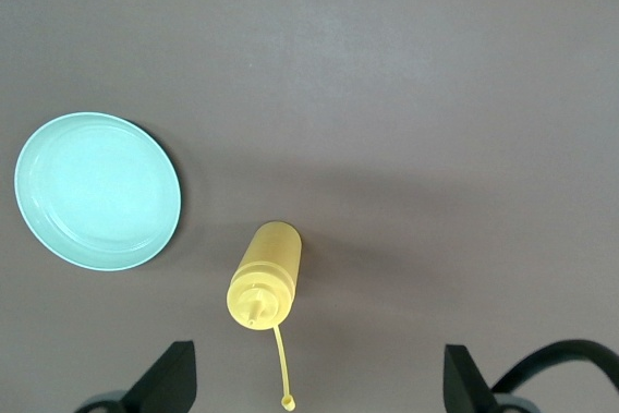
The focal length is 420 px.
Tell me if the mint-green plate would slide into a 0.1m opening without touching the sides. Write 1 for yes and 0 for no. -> 0
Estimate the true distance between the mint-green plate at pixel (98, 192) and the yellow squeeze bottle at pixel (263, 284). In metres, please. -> Around 0.281m.
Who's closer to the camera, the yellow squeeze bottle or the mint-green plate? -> The yellow squeeze bottle.
